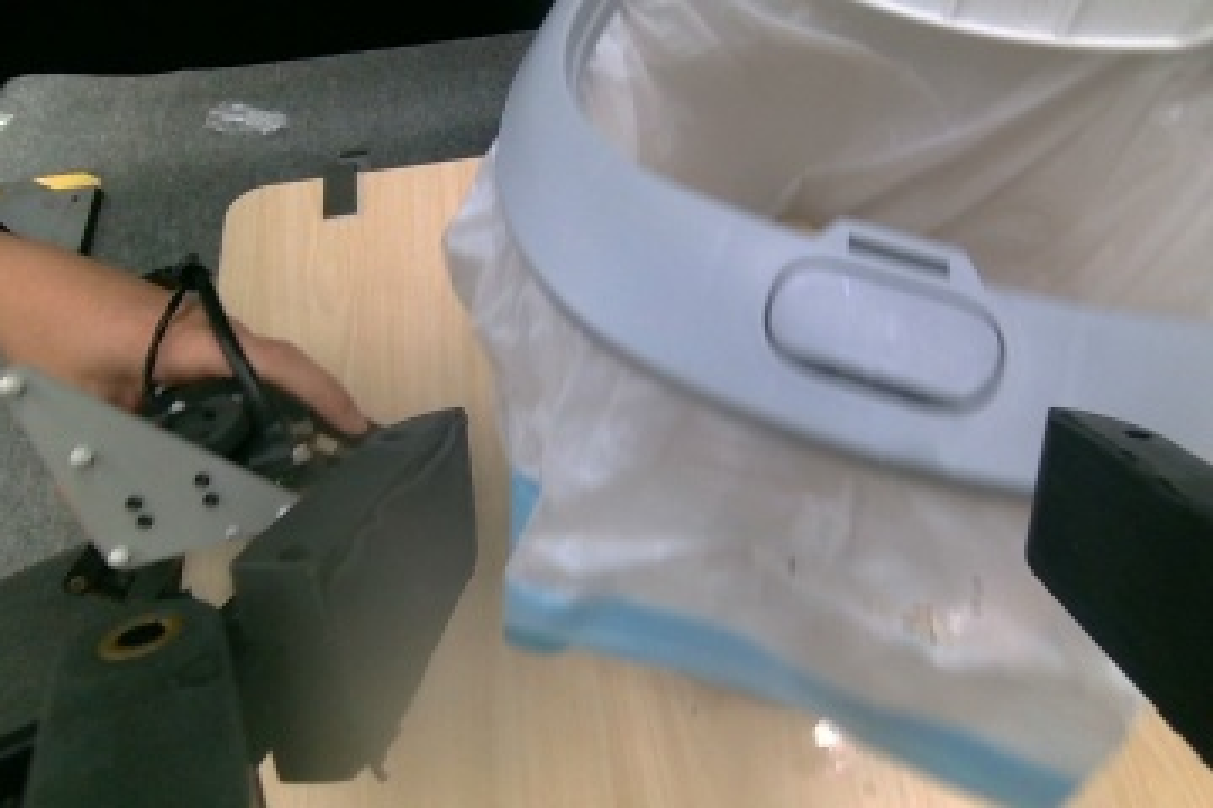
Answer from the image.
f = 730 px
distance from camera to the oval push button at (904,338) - 12.7 cm
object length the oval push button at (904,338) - 4.0 cm
